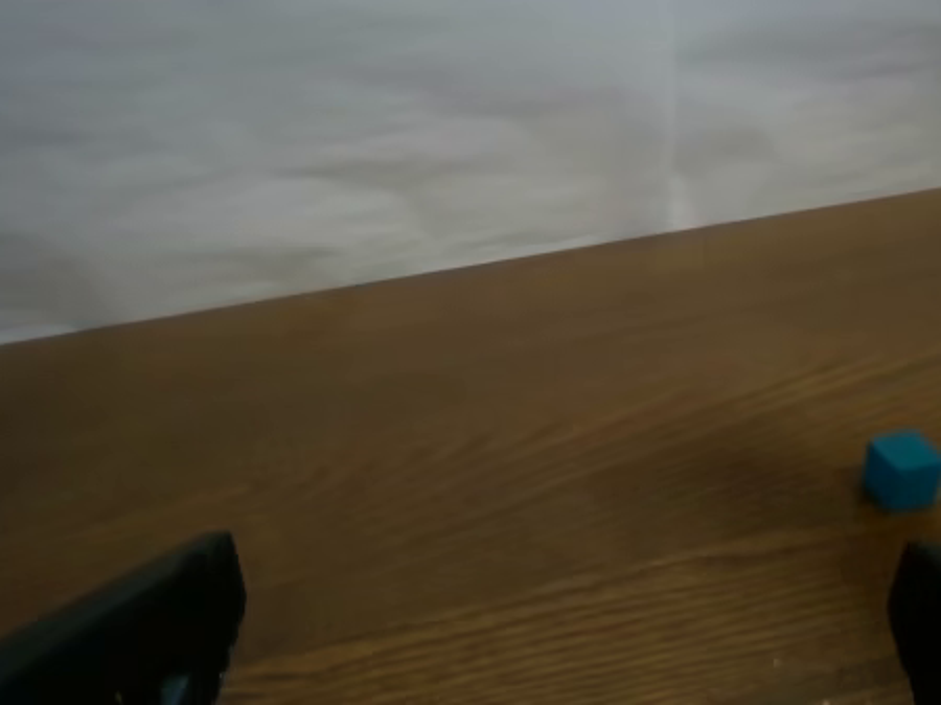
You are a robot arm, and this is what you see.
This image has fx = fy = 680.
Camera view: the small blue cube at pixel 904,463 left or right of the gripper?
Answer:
Right.
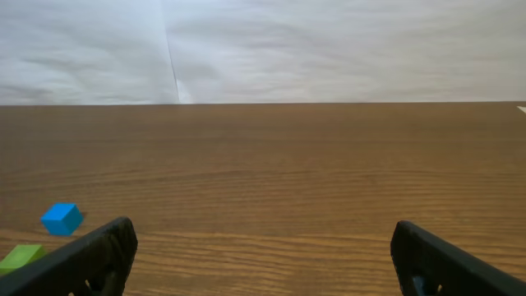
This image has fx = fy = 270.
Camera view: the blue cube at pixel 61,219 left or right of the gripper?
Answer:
Left.
